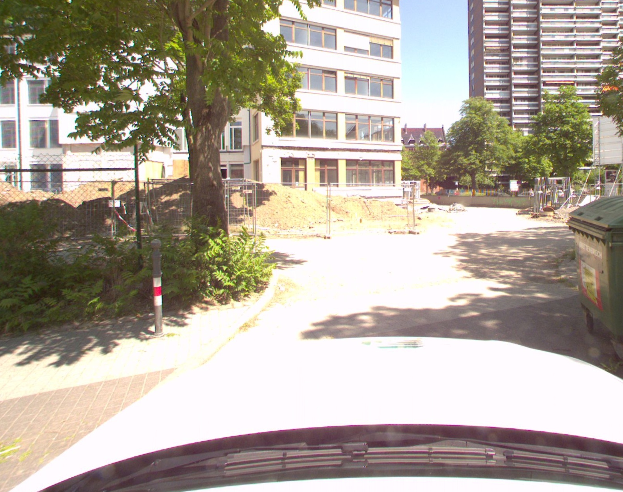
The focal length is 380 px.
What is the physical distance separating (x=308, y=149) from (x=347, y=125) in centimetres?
882

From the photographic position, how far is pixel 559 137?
2915 cm

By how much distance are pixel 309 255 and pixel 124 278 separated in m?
5.05

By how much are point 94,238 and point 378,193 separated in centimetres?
3082

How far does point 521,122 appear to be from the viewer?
69356 millimetres

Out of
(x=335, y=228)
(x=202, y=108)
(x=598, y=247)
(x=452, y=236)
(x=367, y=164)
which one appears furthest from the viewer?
(x=367, y=164)

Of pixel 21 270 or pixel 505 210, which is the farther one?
pixel 505 210

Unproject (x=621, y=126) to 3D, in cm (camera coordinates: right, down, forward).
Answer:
(819, -305, 835)

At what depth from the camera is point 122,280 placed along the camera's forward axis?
6.07m

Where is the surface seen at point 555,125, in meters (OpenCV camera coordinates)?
(22.39, -10.68, 30.15)

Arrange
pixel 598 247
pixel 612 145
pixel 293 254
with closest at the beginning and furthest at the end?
pixel 598 247 → pixel 293 254 → pixel 612 145

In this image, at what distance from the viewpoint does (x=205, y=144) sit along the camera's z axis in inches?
252

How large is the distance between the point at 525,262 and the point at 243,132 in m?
33.3

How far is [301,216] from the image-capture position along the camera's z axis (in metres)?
19.2

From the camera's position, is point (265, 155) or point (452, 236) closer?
point (452, 236)

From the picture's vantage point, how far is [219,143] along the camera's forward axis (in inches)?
259

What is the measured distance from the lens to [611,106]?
30.0ft

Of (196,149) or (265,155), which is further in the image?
(265,155)

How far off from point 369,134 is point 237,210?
20.3 metres

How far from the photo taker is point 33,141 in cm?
4218

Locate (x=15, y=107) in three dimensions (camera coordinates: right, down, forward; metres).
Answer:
(-27.72, -13.48, 41.40)

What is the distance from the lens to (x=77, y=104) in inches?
555

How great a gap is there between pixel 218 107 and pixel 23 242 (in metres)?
3.06
